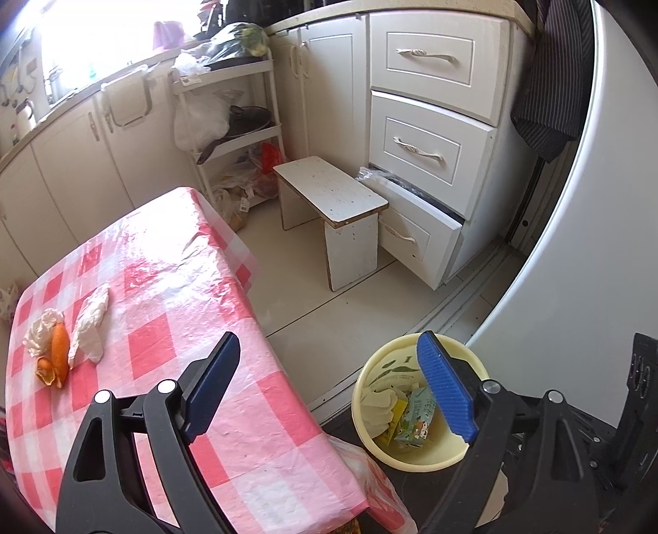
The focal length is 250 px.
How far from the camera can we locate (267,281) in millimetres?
786

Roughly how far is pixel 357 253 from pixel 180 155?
2.794 ft

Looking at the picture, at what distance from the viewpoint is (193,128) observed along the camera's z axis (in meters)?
0.668

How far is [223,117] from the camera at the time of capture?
0.709m

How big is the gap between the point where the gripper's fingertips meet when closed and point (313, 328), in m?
0.556

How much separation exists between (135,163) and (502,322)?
1.289 meters

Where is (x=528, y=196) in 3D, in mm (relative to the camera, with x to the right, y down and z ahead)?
(764, -268, 707)

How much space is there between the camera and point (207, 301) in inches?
8.64

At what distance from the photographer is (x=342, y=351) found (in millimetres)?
622

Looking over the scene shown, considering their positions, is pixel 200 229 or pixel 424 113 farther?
pixel 424 113

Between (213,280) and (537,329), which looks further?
(537,329)

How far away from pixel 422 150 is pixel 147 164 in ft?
3.391

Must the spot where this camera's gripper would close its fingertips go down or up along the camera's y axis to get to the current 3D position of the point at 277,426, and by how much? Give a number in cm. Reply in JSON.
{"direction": "down", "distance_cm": 7.2}

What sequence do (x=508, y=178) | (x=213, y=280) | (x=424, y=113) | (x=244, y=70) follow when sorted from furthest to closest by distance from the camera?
(x=244, y=70) → (x=508, y=178) → (x=424, y=113) → (x=213, y=280)

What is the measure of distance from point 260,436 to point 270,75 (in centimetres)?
100.9

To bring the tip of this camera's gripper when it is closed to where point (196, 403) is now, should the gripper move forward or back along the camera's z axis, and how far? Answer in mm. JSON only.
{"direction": "back", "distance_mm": 63}

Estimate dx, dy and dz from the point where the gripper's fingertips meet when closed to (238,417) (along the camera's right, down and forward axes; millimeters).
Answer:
(-61, 71, 16)

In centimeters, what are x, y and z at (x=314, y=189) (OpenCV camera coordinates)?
(-3.2, -20.7, 65.8)

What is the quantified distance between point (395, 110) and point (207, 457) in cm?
66.4

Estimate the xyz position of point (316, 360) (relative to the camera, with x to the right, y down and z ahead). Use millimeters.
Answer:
(-26, 234, 608)

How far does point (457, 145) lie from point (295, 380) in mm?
636

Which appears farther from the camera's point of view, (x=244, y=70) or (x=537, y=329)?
(x=244, y=70)

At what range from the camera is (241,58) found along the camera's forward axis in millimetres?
601

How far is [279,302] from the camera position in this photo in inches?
28.75

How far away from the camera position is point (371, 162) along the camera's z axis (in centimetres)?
65.8

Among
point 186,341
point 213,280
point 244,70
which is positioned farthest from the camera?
point 244,70

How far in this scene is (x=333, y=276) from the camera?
2.329 ft
